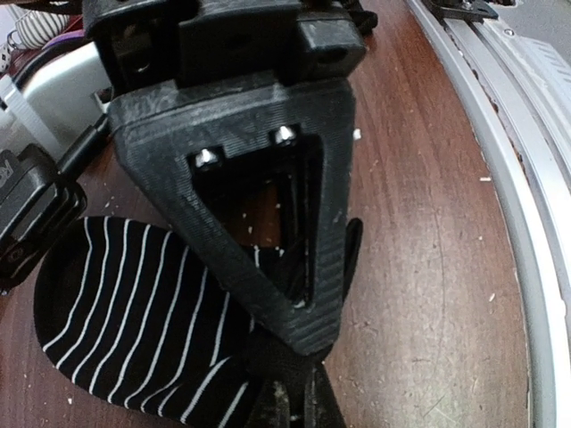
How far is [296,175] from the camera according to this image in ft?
0.30

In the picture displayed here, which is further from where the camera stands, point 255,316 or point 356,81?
point 356,81

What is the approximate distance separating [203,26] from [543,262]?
150 mm

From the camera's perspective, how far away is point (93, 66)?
64 mm

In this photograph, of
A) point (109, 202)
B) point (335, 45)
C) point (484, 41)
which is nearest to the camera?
point (335, 45)

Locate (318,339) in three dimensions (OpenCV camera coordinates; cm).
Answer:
(0.8, 3.5, 8.5)

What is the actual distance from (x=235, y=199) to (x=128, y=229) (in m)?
0.05

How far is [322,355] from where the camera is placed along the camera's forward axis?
8.8cm

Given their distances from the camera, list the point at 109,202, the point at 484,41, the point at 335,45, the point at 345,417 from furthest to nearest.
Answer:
the point at 484,41, the point at 109,202, the point at 345,417, the point at 335,45

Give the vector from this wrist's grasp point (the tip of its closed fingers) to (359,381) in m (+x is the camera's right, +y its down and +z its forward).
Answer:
(0.022, 0.004, 0.001)

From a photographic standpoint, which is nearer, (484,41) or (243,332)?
(243,332)

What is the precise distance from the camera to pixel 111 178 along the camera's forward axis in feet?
0.51

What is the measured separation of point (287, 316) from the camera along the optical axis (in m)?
0.08

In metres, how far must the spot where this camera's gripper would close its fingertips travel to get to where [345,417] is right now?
0.02

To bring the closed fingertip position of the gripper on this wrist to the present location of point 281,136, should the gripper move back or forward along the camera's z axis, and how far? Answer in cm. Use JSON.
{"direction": "back", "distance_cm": 2.1}

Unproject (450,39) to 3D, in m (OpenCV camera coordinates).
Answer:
(0.122, -0.142, 0.182)

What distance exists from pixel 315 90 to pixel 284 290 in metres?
0.06

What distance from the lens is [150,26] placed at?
0.05 meters

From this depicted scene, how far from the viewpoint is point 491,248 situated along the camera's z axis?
10.9 cm

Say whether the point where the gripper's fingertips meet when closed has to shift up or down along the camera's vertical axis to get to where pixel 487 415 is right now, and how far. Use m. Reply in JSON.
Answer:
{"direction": "down", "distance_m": 0.019}

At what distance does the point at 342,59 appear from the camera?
6.7cm

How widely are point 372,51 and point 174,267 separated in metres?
0.18

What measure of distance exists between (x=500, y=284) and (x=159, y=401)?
0.14 meters

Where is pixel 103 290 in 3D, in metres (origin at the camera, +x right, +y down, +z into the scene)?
(-0.085, 0.030, 0.114)

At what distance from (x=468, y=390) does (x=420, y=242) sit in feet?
0.20

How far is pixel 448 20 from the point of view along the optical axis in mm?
198

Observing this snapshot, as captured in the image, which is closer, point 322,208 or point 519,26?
point 322,208
